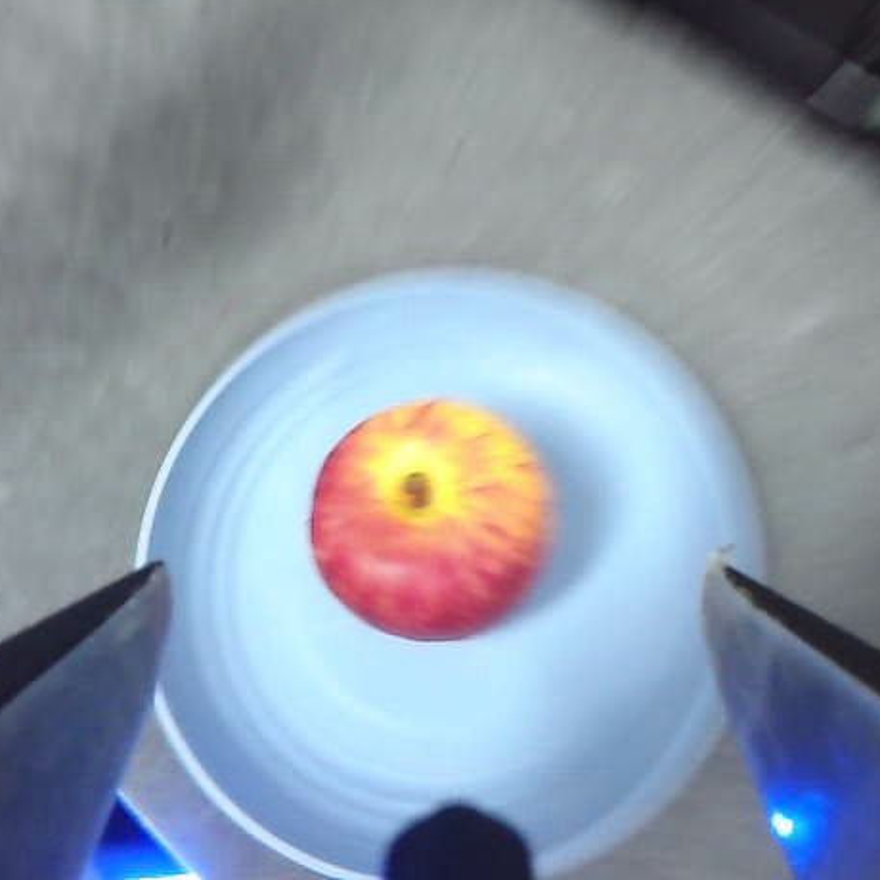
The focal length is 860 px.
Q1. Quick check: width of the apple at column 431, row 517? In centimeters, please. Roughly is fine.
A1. ~7 centimeters.

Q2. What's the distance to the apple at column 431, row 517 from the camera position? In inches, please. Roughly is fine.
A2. ~9 inches.

